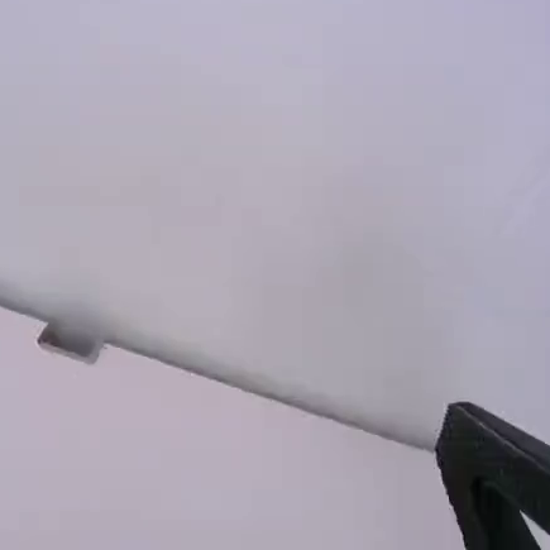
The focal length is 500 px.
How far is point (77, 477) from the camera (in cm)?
42.3
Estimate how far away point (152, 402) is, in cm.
49.1
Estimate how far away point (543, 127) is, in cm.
32.0
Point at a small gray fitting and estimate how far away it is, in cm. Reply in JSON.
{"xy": [70, 345], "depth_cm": 53.5}
